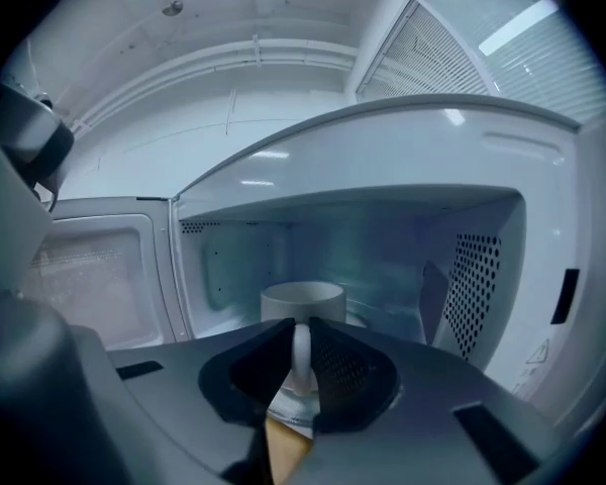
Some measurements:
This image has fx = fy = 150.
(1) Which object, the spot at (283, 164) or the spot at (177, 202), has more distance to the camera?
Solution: The spot at (177, 202) is the more distant one.
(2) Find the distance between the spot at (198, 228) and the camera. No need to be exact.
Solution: The camera is 190mm from the spot at (198, 228).
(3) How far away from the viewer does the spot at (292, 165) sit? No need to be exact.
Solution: It's 66mm away.
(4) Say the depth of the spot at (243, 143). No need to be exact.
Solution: 1352mm, roughly.
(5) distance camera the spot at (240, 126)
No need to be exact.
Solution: 1336mm, roughly.
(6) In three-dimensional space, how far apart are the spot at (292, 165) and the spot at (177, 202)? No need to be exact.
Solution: 184mm
